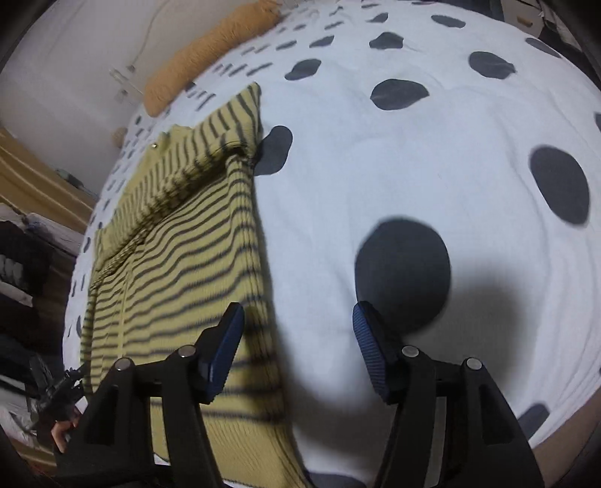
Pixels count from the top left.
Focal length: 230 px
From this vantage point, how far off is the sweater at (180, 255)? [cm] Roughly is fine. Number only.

20

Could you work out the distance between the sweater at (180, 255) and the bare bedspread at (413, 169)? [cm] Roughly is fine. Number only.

21

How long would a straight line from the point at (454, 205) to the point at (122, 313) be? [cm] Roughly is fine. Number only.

37

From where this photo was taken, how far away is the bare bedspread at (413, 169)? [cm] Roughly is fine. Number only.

13

